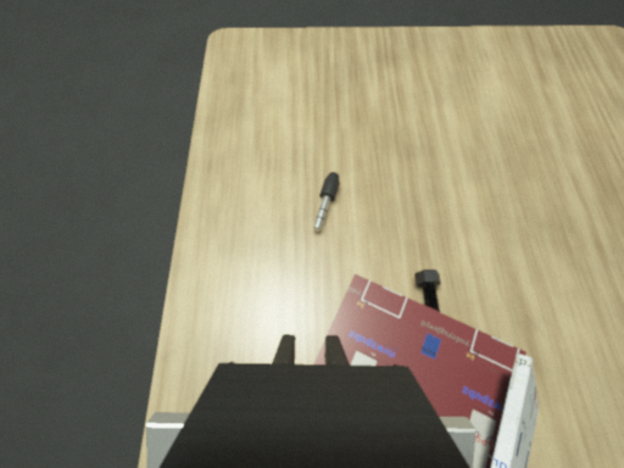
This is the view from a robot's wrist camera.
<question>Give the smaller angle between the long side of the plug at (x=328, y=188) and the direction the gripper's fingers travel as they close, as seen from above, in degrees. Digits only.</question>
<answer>74</answer>
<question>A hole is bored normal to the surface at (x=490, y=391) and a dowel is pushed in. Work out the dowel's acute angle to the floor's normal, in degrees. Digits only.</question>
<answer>0</answer>
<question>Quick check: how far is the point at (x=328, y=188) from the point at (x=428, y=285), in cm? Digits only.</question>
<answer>10</answer>
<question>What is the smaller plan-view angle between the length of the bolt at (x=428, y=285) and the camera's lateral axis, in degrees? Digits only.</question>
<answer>89</answer>
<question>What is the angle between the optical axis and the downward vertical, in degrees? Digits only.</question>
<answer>25</answer>
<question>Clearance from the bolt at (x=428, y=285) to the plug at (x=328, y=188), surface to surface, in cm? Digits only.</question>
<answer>7</answer>
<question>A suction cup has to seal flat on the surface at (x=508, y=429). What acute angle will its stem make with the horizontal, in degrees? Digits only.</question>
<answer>58</answer>
